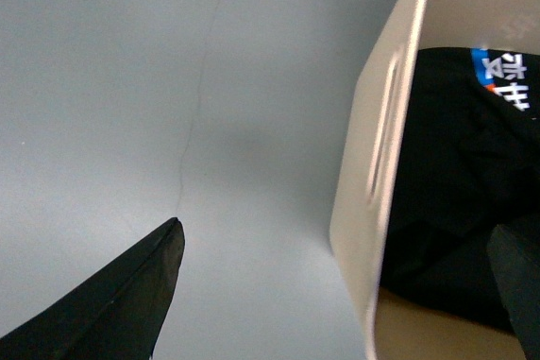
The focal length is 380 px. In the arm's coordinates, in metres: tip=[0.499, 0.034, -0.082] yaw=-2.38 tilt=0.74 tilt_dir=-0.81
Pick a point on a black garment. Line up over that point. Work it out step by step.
Black garment: at (490, 158)
Going straight down, the gripper lands at: (302, 245)
Offset right in the image: about 0.165 m
Offset up in the image: about 0.077 m
Image right, in the arm's axes = (cos(yaw), sin(yaw)) = (cos(-2.38), sin(-2.38)) = (-0.724, -0.690)
Image up, in the arm's axes = (-sin(yaw), cos(yaw)) = (0.690, -0.724)
Move = offset right * image right + offset up * image up = 0.165 * (-0.724, -0.690) + 0.077 * (0.690, -0.724) = (-0.066, -0.170) m
Target = tip + move = (0.499, 0.034) + (-0.066, -0.170) = (0.433, -0.136) m
Distance to move = sqrt((-0.066)^2 + (-0.170)^2) = 0.182 m
Lined up already (within 0.02 m)? 0.182 >= 0.02, so no
